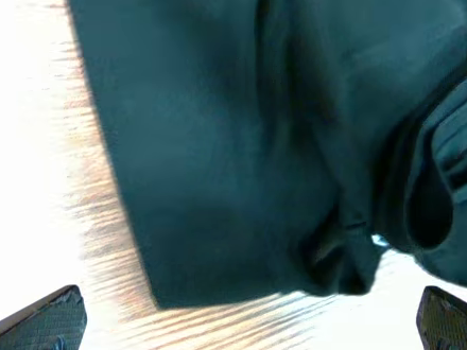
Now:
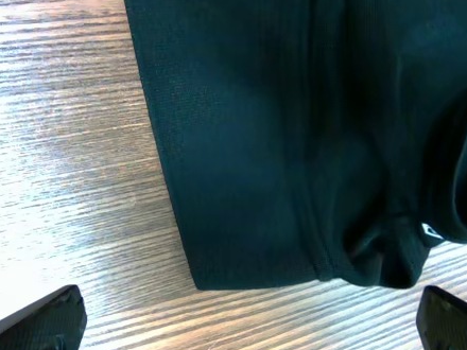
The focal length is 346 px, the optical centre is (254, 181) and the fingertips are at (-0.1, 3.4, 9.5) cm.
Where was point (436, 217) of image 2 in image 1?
[389, 228]
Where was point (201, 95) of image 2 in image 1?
[151, 113]
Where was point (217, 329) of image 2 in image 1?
[183, 347]
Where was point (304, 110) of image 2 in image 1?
[254, 128]
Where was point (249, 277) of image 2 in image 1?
[212, 293]
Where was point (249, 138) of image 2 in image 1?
[202, 156]
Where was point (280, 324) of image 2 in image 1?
[246, 337]
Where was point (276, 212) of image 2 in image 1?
[233, 228]
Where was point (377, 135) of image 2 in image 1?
[326, 152]
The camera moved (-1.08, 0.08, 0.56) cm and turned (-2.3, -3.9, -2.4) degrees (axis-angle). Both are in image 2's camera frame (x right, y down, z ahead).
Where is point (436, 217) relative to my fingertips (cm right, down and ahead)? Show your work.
Match in image 1: (389, 228)
Lens distortion: small, but the parallax is too slight for a reliable depth
Depth ≈ 21.3 cm
Right of the camera = (x - centre x) * depth / focal length = (436 - 254) * 21.3 / 346 = 11.2 cm
Down from the camera = (y - centre y) * depth / focal length = (217 - 181) * 21.3 / 346 = 2.2 cm
Offset = (right, down, depth) - fingertips = (11.2, 2.2, 21.3) - (-0.1, 3.4, 9.5) = (11.3, -1.2, 11.8) cm
Would the fingertips close on that exact spot? no
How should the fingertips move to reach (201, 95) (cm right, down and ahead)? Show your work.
Match in image 1: (151, 113)
Lens distortion: small
Corrected for the turn = (151, 113) rotated by (2.3, 3.9, 2.4) degrees = (179, 96)
Shift in x = 179 - 201 = -22 px
Pixels from centre = 179 - 254 = -75 px
Depth = (focal length * move right - pixels from centre * move ahead) / shift = (346 * (-1.08) - (-75) * 0.56) / (-22) = (-373.68 - (-42)) / (-22) = -331.68 / (-22) = 15.1 cm
Right of the camera = (x - centre x) * depth / focal length = (201 - 254) * 15.1 / 346 = -2.3 cm
Down from the camera = (y - centre y) * depth / focal length = (95 - 181) * 15.1 / 346 = -3.8 cm
Offset = (right, down, depth) - fingertips = (-2.3, -3.8, 15.1) - (-0.1, 3.4, 9.5) = (-2.2, -7.2, 5.6) cm
Would the fingertips close on that exact spot? no
